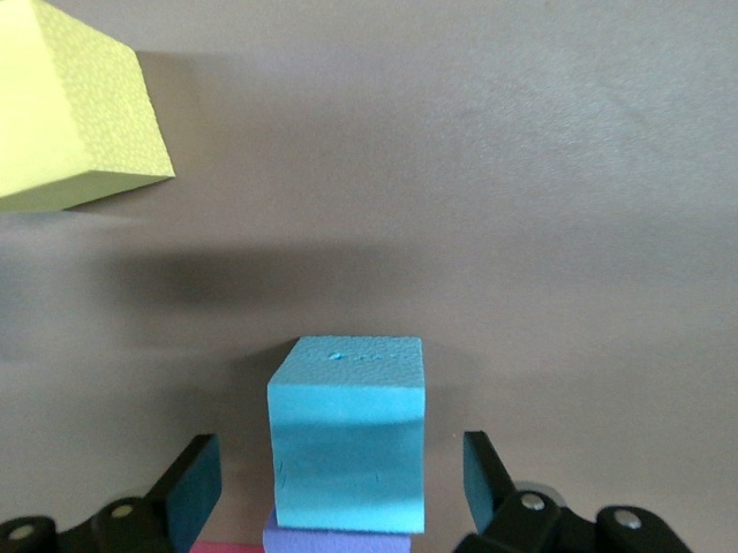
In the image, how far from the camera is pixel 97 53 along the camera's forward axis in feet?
0.568

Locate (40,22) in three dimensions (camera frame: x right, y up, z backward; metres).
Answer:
(-0.108, 0.084, -0.145)

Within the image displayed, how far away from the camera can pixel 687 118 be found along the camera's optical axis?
192 millimetres

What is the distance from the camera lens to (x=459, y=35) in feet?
0.636

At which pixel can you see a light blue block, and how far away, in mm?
(348, 432), 166 mm

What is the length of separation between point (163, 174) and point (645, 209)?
0.722 feet

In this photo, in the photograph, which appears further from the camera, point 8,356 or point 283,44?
point 8,356

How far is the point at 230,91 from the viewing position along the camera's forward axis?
0.206 metres

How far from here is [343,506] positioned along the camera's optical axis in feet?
0.563

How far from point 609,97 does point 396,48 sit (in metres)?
0.096

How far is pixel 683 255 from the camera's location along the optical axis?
0.203 meters

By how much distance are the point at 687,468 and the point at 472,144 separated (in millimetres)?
193

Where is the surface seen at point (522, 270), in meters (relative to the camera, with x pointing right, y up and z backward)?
(0.071, 0.004, -0.210)

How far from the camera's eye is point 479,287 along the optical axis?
8.39 inches

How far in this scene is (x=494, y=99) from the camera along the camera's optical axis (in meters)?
0.197

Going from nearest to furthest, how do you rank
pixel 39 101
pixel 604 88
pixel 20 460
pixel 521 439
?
pixel 39 101 → pixel 604 88 → pixel 521 439 → pixel 20 460

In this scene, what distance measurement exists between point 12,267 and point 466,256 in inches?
9.18

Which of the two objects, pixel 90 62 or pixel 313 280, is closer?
pixel 90 62
